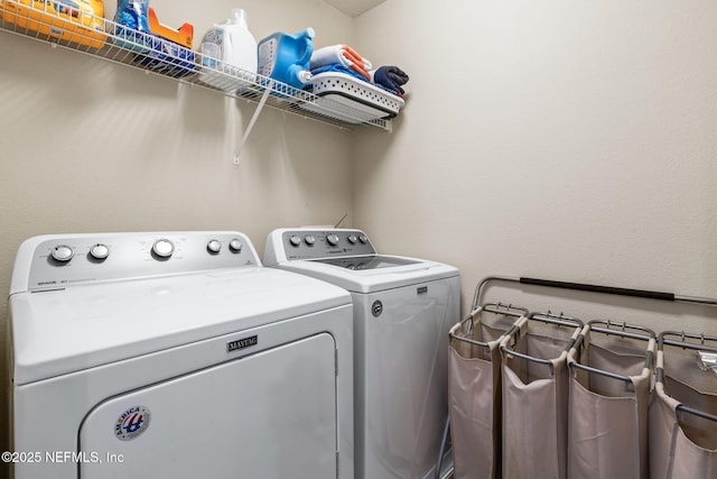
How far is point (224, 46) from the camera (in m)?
1.435
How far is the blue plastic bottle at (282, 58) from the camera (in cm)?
156.2
